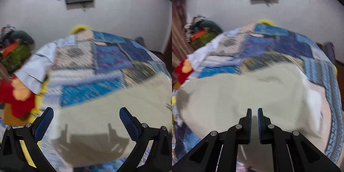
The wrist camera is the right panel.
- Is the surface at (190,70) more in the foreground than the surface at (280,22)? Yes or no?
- yes
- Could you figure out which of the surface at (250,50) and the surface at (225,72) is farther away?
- the surface at (250,50)
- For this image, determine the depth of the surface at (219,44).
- 51.5 cm
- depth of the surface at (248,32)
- 49.5 cm
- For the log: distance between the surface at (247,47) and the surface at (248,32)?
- 15.7 cm
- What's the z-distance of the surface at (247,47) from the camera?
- 46.0 cm
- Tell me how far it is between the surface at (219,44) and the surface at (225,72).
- 35.1 cm
